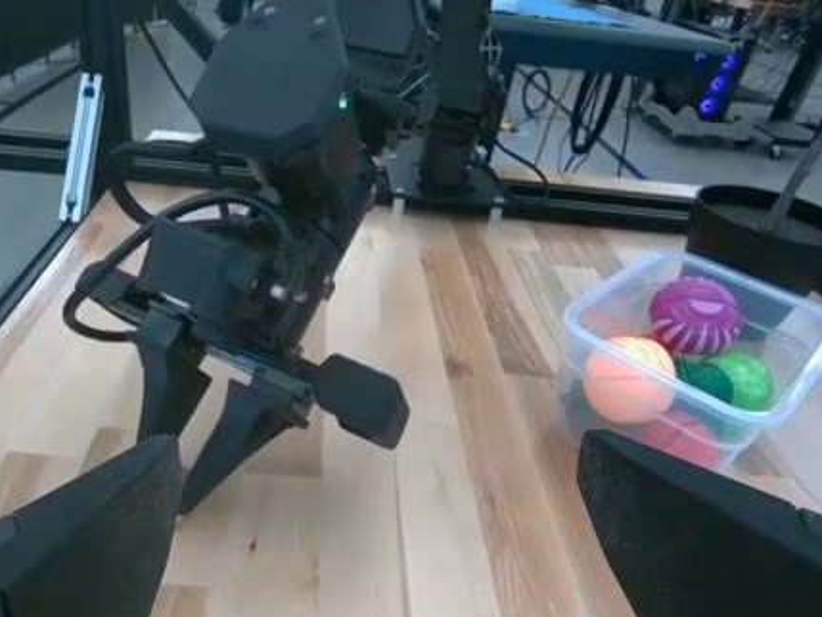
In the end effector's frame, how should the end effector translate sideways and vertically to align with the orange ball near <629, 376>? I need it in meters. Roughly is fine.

You'd move 0.15m to the right and 0.08m down.

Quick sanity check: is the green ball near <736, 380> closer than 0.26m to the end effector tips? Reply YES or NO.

NO

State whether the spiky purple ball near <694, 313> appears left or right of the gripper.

Should be right.

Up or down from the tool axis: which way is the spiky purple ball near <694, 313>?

Move down.

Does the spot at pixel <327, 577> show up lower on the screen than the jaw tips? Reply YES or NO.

YES.

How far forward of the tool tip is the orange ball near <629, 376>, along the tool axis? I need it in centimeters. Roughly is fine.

Estimated 21cm.

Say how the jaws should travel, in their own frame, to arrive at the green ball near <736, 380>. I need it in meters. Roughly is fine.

Go 0.25m to the right, 0.10m down and 0.27m forward.

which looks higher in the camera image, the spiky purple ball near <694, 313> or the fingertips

In the camera image, the spiky purple ball near <694, 313> appears higher than the fingertips.

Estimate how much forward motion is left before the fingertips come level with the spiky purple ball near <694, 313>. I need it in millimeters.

Something like 296mm.

